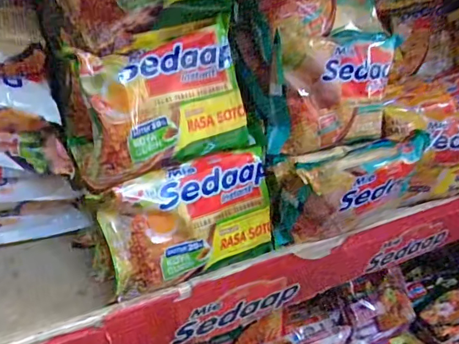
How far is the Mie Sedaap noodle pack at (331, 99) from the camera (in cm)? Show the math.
Endpoints: (270, 90), (385, 90)
Physical size ≈ 10.3 cm
Size in pixels = 385 − 270 = 115 px
Focal length ≈ 430 px
Depth = focal length × physical size ÷ size in pixels = 430 × 10.3 ÷ 115 = 38.5 cm
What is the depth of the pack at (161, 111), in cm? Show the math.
Endpoints: (67, 139), (241, 96)
Physical size ≈ 13.7 cm
Size in pixels = √((241 − 67)² + (139 − 96)²) = 179 px
Depth = focal length × physical size ÷ size in pixels = 430 × 13.7 ÷ 179 = 32.9 cm
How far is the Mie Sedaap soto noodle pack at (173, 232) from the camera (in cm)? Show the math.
Endpoints: (105, 239), (268, 191)
Physical size ≈ 13.4 cm
Size in pixels = √((268 − 105)² + (239 − 191)²) = 170 px
Depth = focal length × physical size ÷ size in pixels = 430 × 13.4 ÷ 170 = 33.9 cm
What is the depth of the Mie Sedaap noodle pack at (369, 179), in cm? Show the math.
Endpoints: (294, 242), (429, 135)
Physical size ≈ 15.2 cm
Size in pixels = √((429 − 294)² + (242 − 135)²) = 172 px
Depth = focal length × physical size ÷ size in pixels = 430 × 15.2 ÷ 172 = 38.0 cm
